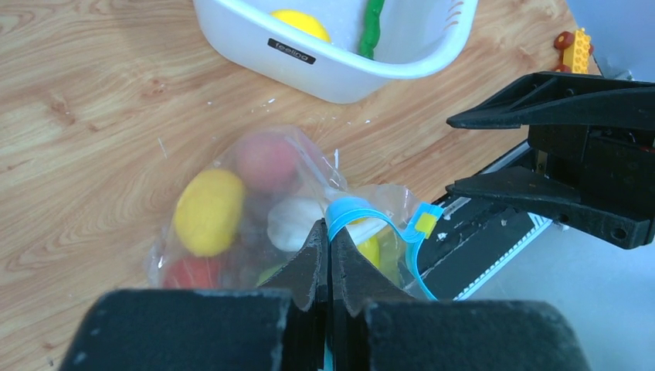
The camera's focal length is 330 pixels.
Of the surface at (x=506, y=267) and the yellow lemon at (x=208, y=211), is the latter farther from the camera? Nope.
